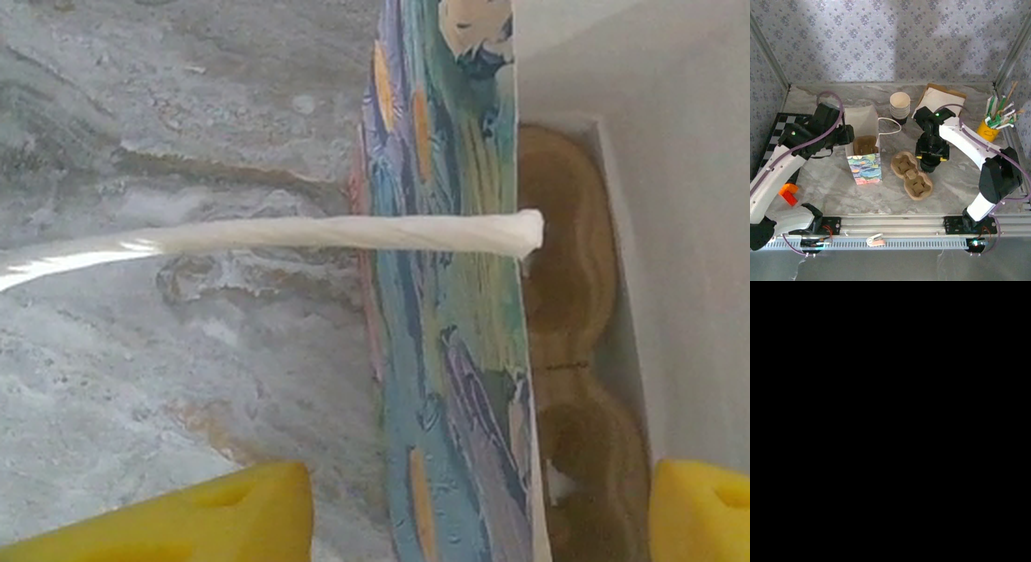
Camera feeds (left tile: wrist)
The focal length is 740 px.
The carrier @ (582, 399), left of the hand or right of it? right
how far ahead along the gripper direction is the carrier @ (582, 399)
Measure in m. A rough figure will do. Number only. 0.19
